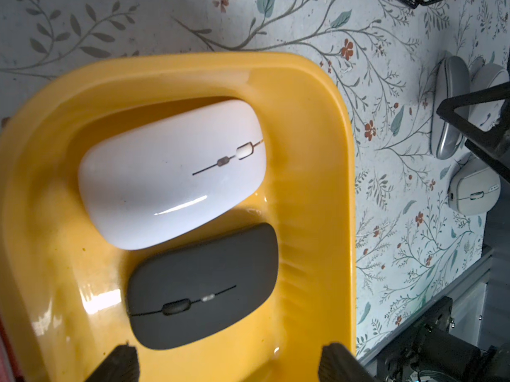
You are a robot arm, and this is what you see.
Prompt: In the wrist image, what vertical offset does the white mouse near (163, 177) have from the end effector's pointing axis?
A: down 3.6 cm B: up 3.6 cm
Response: B: up 3.6 cm

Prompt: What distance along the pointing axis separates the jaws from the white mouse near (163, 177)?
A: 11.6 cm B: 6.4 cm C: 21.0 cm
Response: B: 6.4 cm

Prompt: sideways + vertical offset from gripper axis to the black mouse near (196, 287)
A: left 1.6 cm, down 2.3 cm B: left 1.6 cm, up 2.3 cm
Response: A: left 1.6 cm, down 2.3 cm

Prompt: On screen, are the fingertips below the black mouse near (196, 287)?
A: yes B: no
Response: A: yes

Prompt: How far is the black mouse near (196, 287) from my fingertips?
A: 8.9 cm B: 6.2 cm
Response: B: 6.2 cm

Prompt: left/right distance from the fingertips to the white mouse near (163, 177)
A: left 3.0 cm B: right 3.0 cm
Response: A: left 3.0 cm

